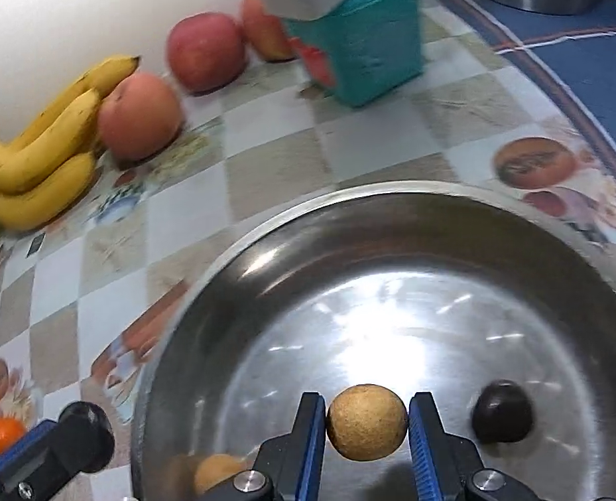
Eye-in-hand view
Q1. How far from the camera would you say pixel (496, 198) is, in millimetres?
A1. Roughly 163 millimetres

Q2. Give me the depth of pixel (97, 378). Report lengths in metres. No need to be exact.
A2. Roughly 0.23 metres

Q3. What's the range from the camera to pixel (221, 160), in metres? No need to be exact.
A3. Roughly 0.28 metres

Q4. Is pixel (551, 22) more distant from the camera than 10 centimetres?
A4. Yes

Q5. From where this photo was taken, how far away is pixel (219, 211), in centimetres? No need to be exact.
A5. Roughly 26 centimetres

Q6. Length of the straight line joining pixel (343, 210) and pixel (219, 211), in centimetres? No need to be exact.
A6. Roughly 10 centimetres

